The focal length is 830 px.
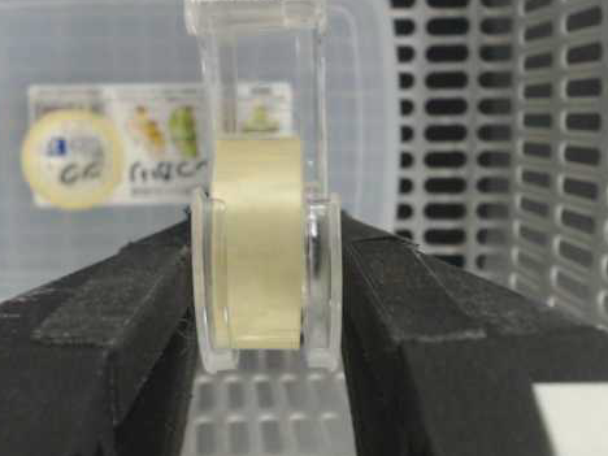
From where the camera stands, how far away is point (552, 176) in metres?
0.404

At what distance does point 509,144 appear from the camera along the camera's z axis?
44.4 centimetres

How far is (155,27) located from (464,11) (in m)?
0.175

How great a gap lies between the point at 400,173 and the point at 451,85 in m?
0.057

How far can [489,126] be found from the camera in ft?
1.499

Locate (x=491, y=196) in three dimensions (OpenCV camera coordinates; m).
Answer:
(0.103, -0.017, 0.457)

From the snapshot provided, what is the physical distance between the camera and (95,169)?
357 millimetres

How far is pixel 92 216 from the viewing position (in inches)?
14.29

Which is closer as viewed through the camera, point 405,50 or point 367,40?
point 367,40

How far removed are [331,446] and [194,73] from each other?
18.2 centimetres

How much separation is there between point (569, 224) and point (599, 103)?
0.267 ft

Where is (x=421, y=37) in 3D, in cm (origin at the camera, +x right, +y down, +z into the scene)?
(6.3, -10.2, 44.0)

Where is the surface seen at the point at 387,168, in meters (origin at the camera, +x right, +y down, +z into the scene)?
(0.038, -0.027, 0.371)

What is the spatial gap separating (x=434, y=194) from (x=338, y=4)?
0.451ft

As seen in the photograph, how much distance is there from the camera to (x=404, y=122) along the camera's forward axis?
44.5 cm

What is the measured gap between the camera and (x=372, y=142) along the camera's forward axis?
0.370m

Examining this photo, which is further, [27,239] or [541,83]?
[541,83]

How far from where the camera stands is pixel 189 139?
0.361m

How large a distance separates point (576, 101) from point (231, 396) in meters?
0.217

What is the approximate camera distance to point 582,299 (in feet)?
1.356

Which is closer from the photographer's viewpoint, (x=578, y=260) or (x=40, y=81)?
(x=40, y=81)
